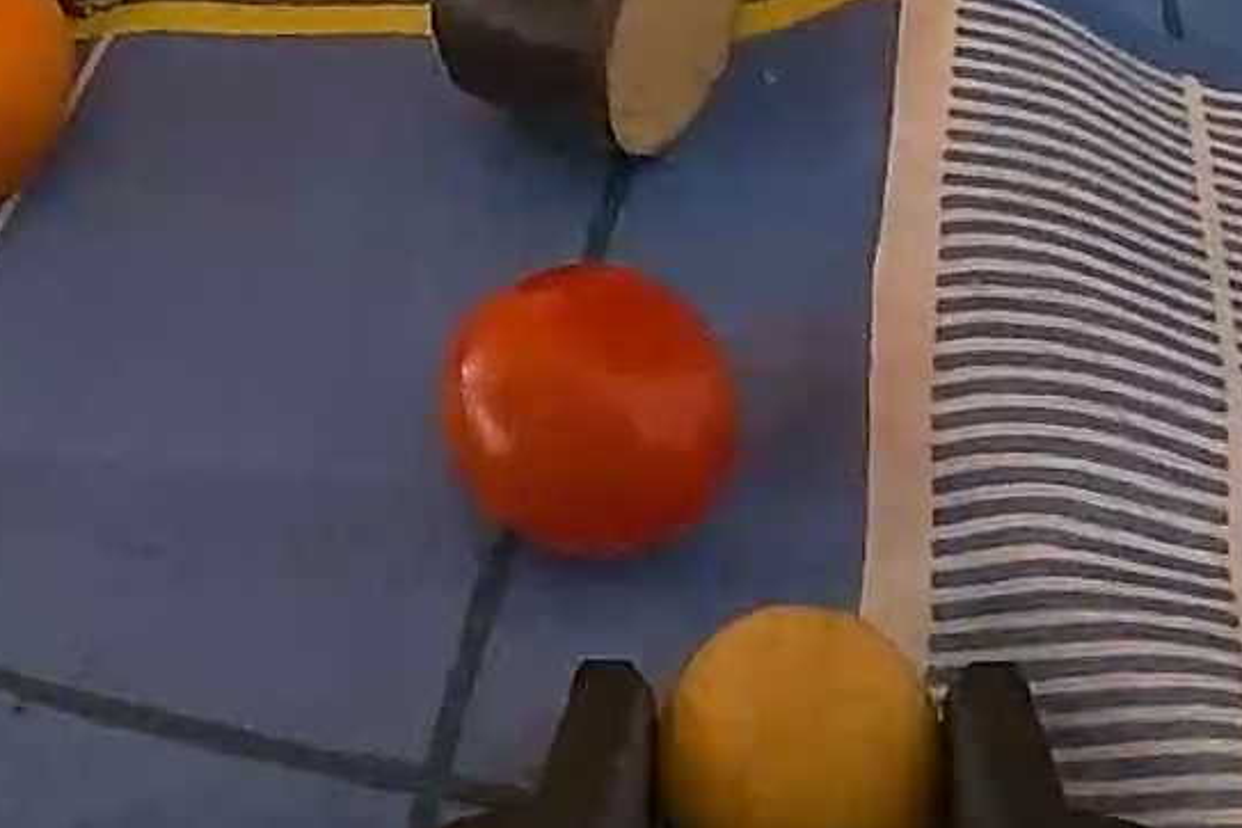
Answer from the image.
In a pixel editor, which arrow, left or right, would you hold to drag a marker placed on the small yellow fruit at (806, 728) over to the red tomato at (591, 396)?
left

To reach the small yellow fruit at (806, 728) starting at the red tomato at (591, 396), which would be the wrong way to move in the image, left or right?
left

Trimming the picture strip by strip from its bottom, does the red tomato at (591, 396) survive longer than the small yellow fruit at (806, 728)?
yes

